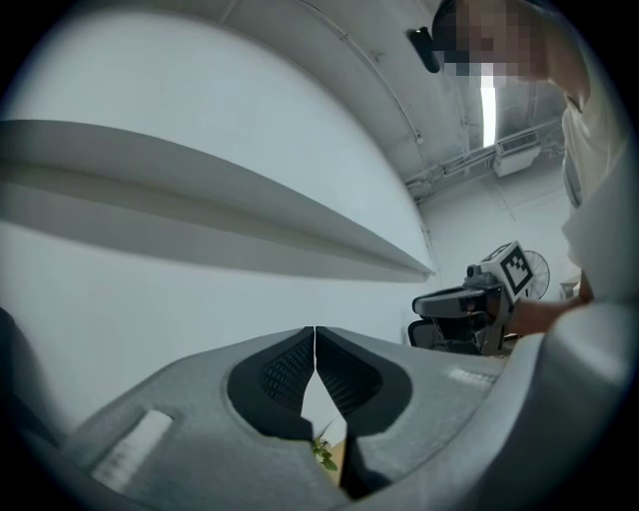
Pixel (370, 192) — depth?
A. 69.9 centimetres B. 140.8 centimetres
A.

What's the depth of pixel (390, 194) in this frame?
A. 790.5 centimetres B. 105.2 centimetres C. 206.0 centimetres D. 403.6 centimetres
B.

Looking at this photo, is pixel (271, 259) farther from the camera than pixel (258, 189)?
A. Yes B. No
A.

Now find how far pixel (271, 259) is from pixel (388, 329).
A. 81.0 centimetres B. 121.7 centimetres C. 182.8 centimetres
A.

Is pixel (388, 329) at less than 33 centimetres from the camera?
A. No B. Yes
A.

